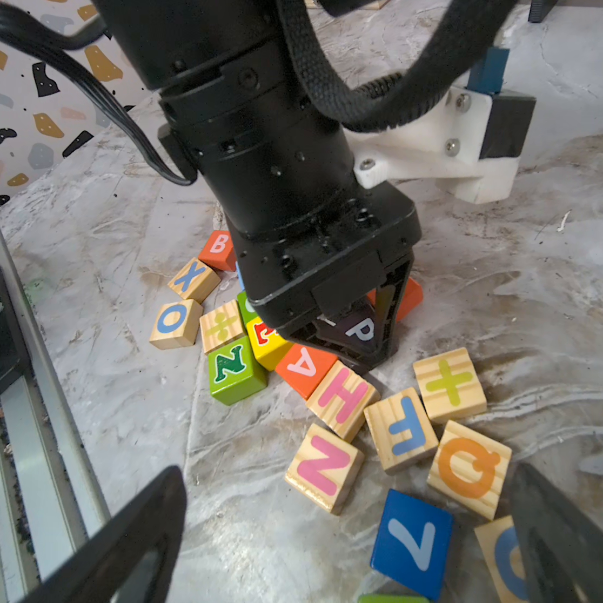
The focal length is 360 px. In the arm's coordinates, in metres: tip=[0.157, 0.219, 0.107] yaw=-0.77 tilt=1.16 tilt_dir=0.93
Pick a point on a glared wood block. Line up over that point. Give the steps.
Glared wood block: pixel (448, 379)
Going straight down, the gripper lands at: (403, 525)
Offset right in the image ≈ 0.028 m
Offset up in the image ≈ 0.060 m
Image right, in the arm's axes = (cos(yaw), sin(yaw)) = (cos(-0.77), sin(-0.77)) = (0.718, -0.696)
Image up, in the arm's axes = (-sin(yaw), cos(yaw)) = (0.696, 0.718)
Move = offset right * image right + offset up * image up = 0.028 * (0.718, -0.696) + 0.060 * (0.696, 0.718) = (0.062, 0.024) m
Goal = tip + move = (0.157, 0.219) + (0.062, 0.024) = (0.219, 0.243) m
Distance to move = sqrt(0.062^2 + 0.024^2) = 0.066 m
Lined up already (within 0.02 m)? 0.066 >= 0.02, so no
